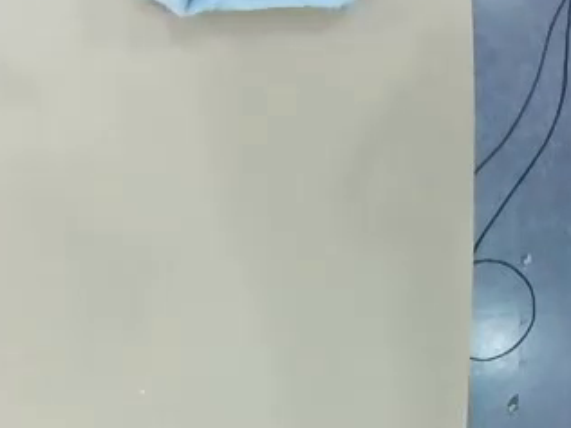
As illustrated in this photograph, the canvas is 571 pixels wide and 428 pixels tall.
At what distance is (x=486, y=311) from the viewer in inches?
54.61

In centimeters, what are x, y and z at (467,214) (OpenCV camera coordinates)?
(14.5, -0.2, 51.4)

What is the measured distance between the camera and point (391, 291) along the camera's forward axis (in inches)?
20.29

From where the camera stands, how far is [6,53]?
51.9 centimetres

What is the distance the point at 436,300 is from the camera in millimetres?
515

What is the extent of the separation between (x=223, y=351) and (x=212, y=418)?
5.8 centimetres

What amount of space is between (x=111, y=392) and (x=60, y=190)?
0.17 metres

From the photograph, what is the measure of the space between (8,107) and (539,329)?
1233 millimetres

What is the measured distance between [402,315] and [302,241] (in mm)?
99

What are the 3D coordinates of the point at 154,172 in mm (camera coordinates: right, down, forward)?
(-104, -34, 518)

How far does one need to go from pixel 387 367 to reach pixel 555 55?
112.4 cm

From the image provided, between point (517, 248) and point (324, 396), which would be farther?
point (517, 248)

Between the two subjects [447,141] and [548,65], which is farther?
[548,65]

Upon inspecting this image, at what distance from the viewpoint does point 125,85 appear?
518mm

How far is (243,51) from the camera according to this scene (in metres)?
0.52

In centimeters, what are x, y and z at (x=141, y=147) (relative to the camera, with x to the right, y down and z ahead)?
(-11.5, -5.5, 51.8)

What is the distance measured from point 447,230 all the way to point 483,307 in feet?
3.09

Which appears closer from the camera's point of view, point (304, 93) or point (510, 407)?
point (304, 93)

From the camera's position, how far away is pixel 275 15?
20.36 inches

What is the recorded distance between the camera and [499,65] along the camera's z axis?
4.532ft

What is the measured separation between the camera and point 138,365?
1.700 ft
